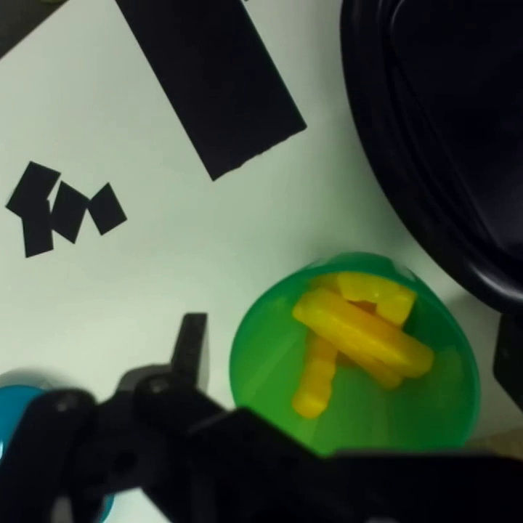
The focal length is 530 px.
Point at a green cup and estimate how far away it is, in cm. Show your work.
Pixel: (416, 416)
Opposite edges: (230, 358), (470, 347)
Span in the image = √((470 − 230)² + (358 − 347)²) = 240 px
Actual span ≈ 8.1 cm
Depth = focal length × actual span ÷ span in the image = 530 × 8.1 ÷ 240 = 17.9 cm
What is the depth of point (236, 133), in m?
0.237
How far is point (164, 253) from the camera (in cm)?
26.2
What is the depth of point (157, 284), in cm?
26.8
